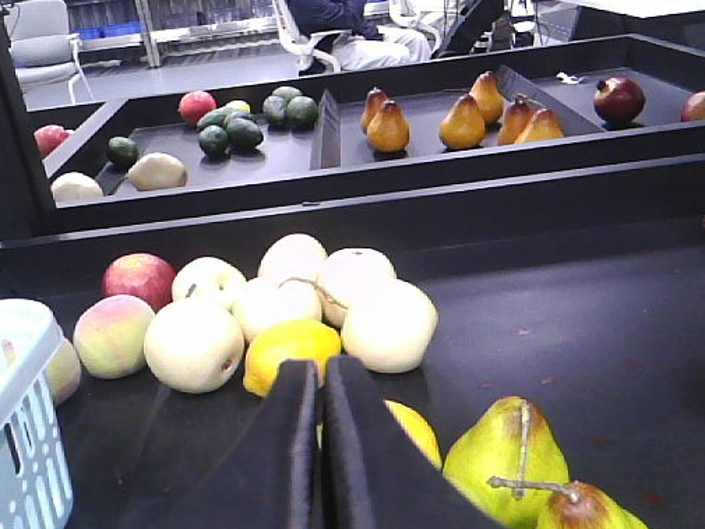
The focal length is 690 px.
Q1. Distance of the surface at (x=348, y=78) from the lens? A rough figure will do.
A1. The camera is 153 centimetres from the surface at (x=348, y=78).

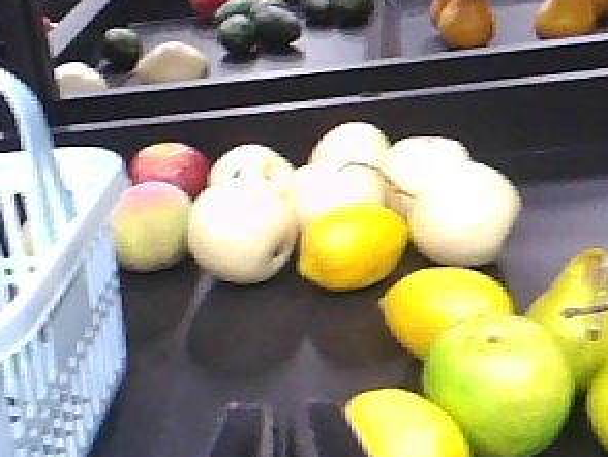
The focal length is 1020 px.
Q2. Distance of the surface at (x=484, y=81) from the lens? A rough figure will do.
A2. The camera is 110 centimetres from the surface at (x=484, y=81).

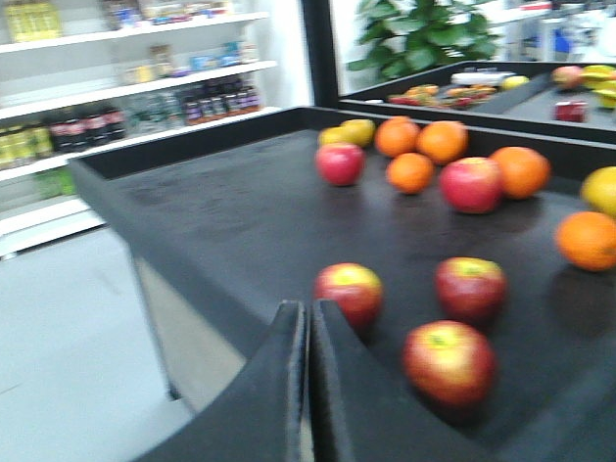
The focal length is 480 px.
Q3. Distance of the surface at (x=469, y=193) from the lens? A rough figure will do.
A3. The camera is 78 centimetres from the surface at (x=469, y=193).

